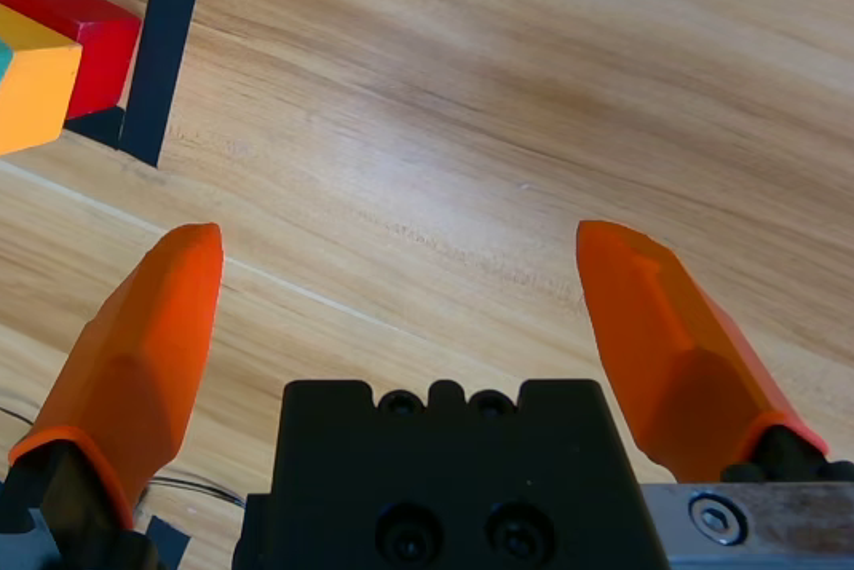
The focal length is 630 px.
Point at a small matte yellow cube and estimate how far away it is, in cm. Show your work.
Pixel: (26, 115)
Endpoints: (18, 13), (26, 147)
Apparent span = √((26 - 18)² + (147 - 13)²) = 134 px
Actual span ≈ 4.7 cm
Depth = focal length × actual span / apparent span = 630 × 4.7 / 134 = 22.1 cm
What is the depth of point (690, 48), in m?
0.22
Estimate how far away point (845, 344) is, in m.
0.24
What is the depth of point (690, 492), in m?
0.07
